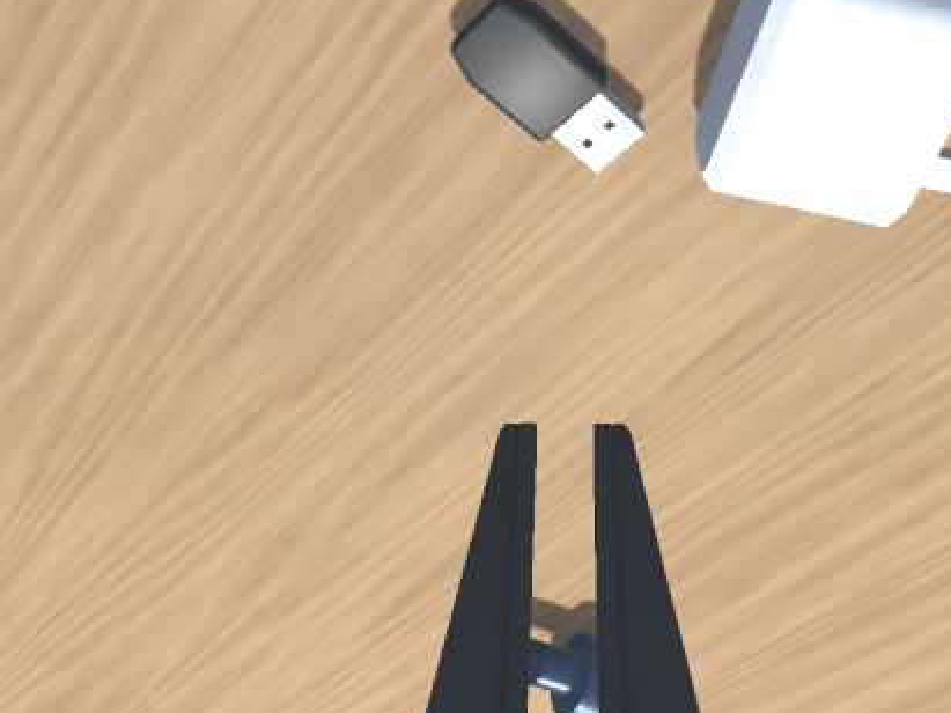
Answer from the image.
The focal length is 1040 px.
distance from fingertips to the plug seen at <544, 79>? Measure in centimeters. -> around 7.2 centimeters
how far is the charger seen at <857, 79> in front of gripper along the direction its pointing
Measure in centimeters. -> around 5.6 centimeters
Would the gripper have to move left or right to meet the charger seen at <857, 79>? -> right
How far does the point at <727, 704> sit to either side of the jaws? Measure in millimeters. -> 50 millimeters right
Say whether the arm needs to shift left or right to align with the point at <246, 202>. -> left
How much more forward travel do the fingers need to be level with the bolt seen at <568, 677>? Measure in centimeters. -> around 6.3 centimeters
